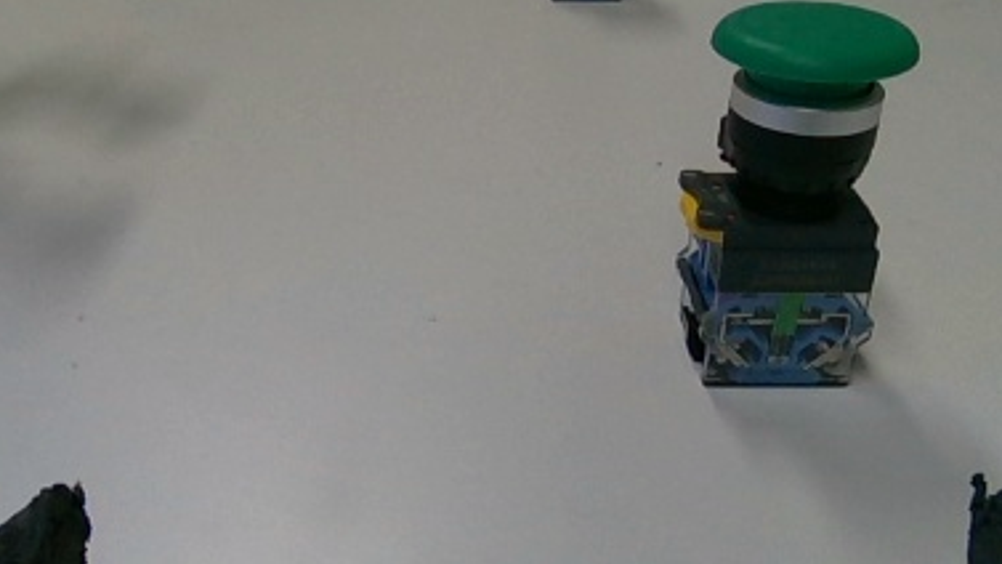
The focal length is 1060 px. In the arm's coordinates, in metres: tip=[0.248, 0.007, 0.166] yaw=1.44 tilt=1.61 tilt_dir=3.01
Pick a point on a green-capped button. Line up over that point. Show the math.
Green-capped button: pixel (803, 54)
Spot straight below the gripper: below the picture
Error right in the picture ≈ 0.063 m
Error up in the picture ≈ 0.115 m
Picture right, in the arm's axes = (cos(yaw), sin(yaw)) = (cos(1.44), sin(1.44)) = (0.130, 0.991)
Picture up, in the arm's axes = (-sin(yaw), cos(yaw)) = (-0.991, 0.130)
Move = error right × picture right + error up × picture up = 0.063 × (0.130, 0.991) + 0.115 × (-0.991, 0.130) = (-0.106, 0.077) m
Goal = tip + move = (0.248, 0.007) + (-0.106, 0.077) = (0.142, 0.084) m
Distance to move = √((-0.106)² + 0.077²) = 0.131 m
Lined up before the move (within 0.02 m)? 0.131 ≥ 0.02, so no
